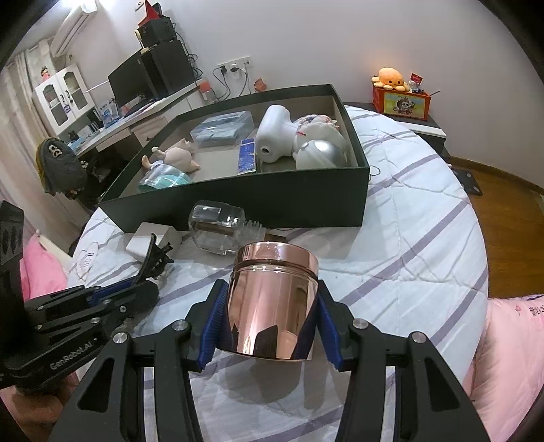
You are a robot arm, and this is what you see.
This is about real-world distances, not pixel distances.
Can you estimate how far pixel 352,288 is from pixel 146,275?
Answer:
153 mm
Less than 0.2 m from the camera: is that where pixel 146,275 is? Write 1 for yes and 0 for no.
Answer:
1
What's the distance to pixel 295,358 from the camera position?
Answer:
80 mm
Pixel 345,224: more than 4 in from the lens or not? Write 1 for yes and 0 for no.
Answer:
1
